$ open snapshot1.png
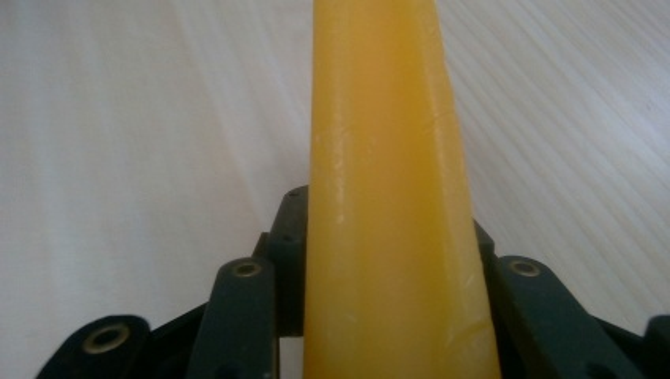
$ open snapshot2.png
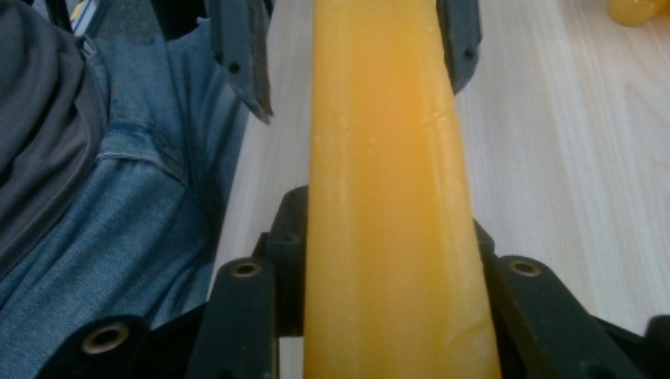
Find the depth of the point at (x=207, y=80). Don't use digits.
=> Eleven inches
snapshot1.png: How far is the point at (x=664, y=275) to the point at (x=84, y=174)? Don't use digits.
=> Ten inches
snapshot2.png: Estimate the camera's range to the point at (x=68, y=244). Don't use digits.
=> Eight inches
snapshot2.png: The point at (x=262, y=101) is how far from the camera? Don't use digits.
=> Four inches
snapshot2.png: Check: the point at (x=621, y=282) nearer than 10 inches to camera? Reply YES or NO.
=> YES
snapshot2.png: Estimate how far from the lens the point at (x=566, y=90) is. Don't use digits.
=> Eight inches
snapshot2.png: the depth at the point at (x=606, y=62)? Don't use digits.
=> Nine inches
